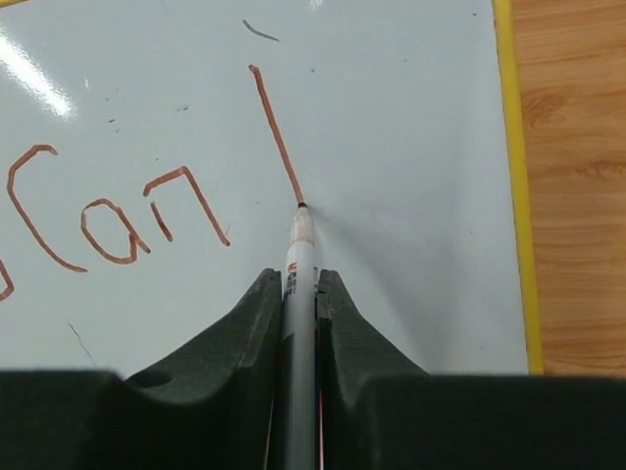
Which one is farther, camera-wise: the slanted vertical stroke at (276, 133) or the thin marker at (303, 261)?
a. the slanted vertical stroke
b. the thin marker
-> a. the slanted vertical stroke
The surface at (242, 369) or the surface at (494, 143): which one is farther away from the camera?
a. the surface at (494, 143)
b. the surface at (242, 369)
-> a. the surface at (494, 143)
Under 34 cm from the camera, the surface at (413, 241)?
a. No
b. Yes
-> b. Yes
